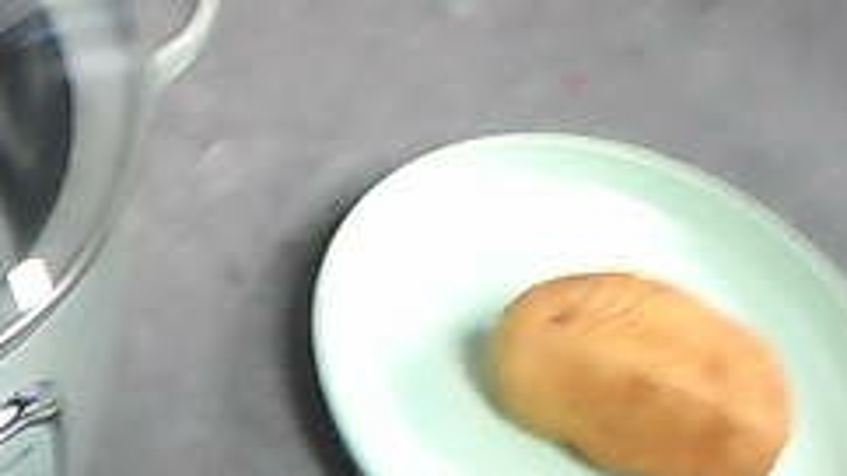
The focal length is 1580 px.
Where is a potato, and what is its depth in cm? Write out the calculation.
Pixel: (610, 362)
Opposite edges: (506, 312), (782, 449)
Size in the image = √((782 - 506)² + (449 - 312)²) = 308 px
Real size ≈ 9.2 cm
Depth = focal length · real size / size in the image = 1580 · 9.2 / 308 = 47.2 cm
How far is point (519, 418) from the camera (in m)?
0.517
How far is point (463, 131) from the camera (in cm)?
61.5
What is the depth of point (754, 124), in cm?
65.0
